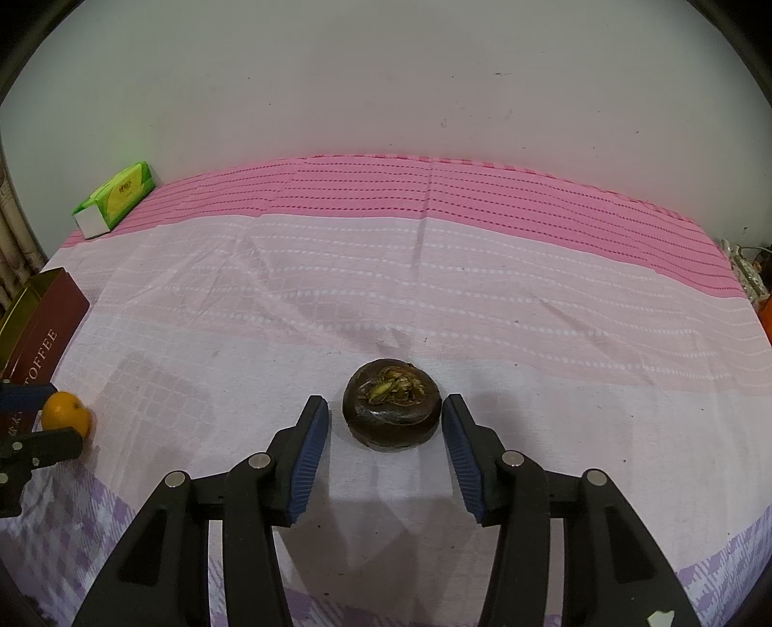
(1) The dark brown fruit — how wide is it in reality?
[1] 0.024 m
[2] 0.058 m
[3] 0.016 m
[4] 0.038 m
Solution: [4] 0.038 m
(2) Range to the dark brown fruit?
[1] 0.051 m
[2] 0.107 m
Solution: [2] 0.107 m
